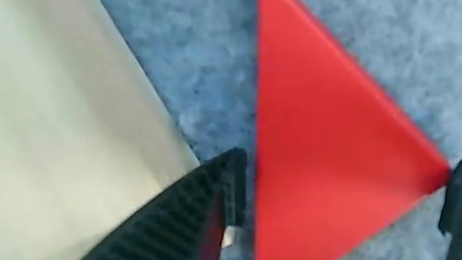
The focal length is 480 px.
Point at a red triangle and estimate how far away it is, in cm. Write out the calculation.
Pixel: (344, 163)
Opposite edges: (257, 138), (427, 140)
Size in pixels = sqrt((427 - 257)^2 + (140 - 138)^2) = 170 px
Actual size: about 4.1 cm
Depth = focal length * actual size / size in pixels = 480 * 4.1 / 170 = 11.6 cm
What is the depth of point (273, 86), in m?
0.11
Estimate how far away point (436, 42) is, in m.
0.12
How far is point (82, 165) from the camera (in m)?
0.13
